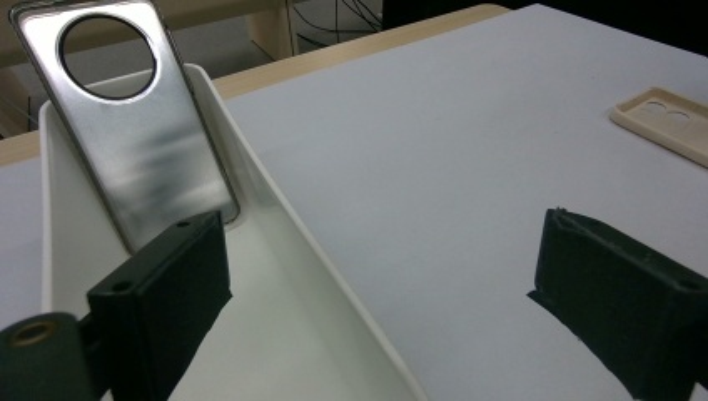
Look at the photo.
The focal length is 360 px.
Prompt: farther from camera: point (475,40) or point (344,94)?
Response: Point (475,40)

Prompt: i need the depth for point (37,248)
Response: 26 cm

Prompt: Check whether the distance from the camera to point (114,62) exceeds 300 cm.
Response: No

